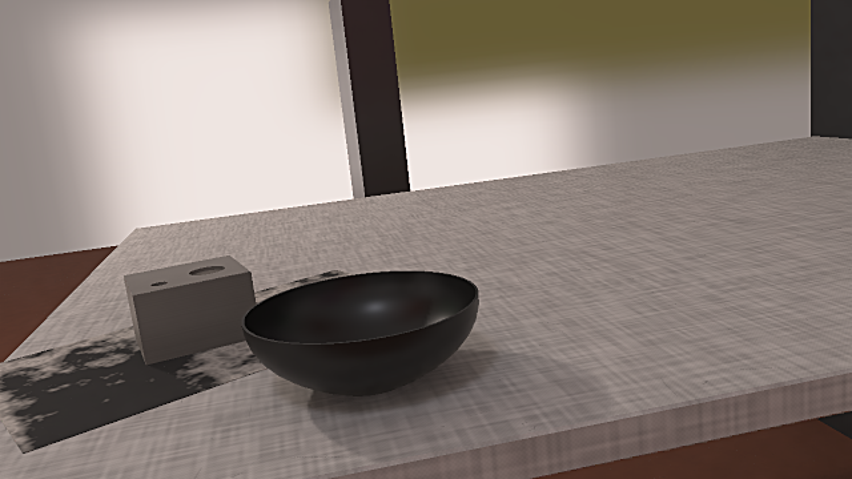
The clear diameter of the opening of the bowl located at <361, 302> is 16.0 cm.
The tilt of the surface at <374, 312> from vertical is 41°.
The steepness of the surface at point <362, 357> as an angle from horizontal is 77°.
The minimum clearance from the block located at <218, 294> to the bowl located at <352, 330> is 7.5 cm.
